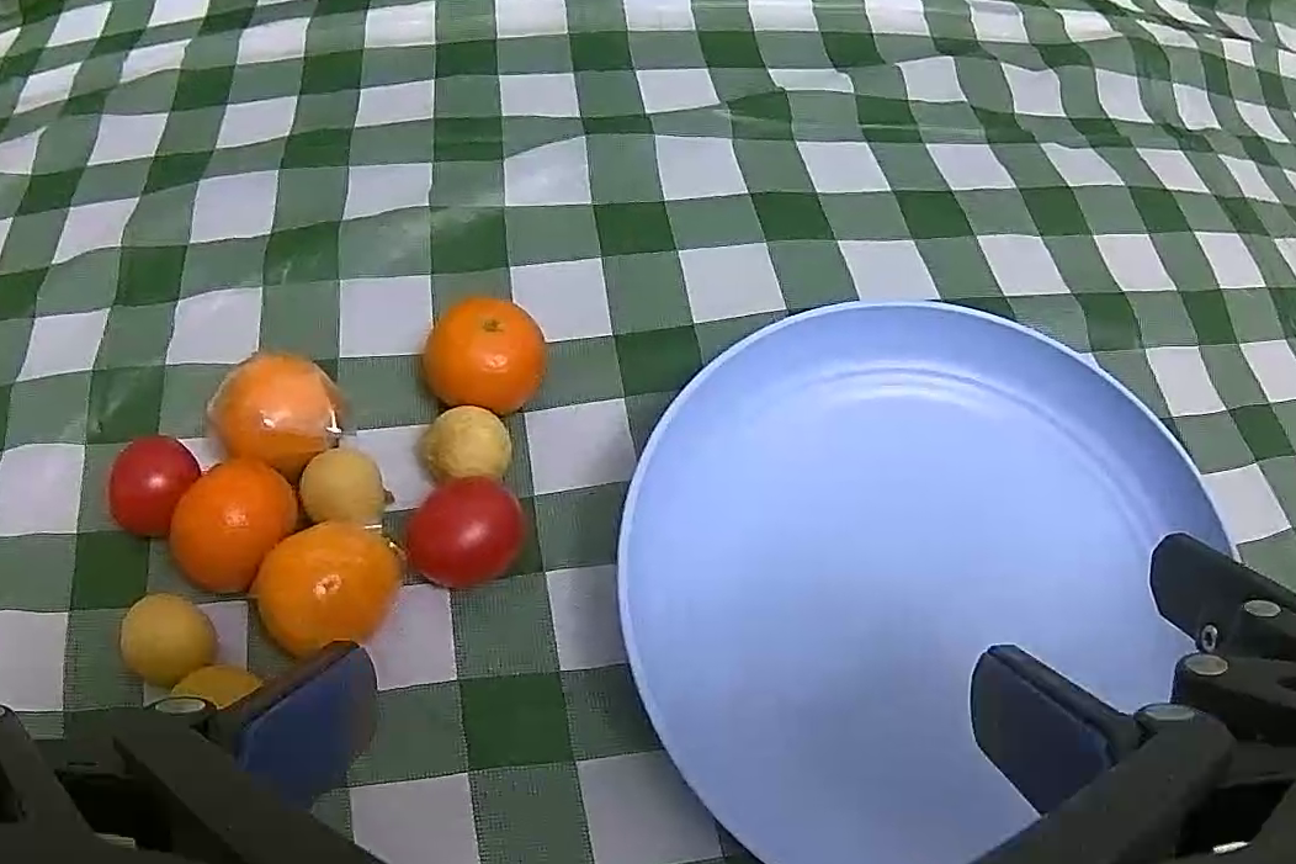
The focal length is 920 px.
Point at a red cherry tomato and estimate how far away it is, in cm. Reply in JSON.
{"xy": [468, 529], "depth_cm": 21.9}
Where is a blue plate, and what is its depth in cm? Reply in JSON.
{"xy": [872, 494], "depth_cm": 25.3}
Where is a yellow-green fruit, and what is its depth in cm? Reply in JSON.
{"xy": [166, 634], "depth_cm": 19.1}
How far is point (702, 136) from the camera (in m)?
0.322
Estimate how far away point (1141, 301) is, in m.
0.309
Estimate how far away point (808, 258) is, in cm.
29.5
